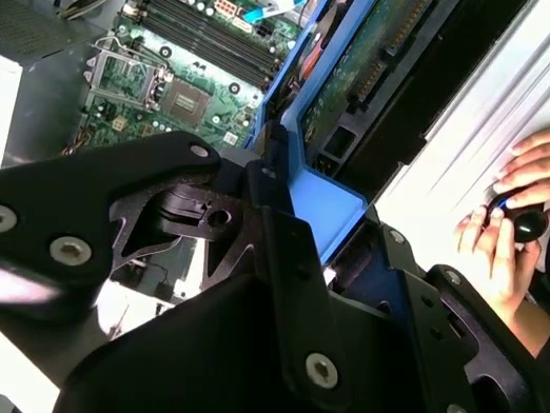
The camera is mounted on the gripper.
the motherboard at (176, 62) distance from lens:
40.7 cm.
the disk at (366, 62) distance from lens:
13.0 cm.
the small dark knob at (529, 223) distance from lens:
45.2 cm.
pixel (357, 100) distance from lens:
13.1 cm.
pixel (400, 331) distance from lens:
9.0 cm.
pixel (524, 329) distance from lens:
60.5 cm.
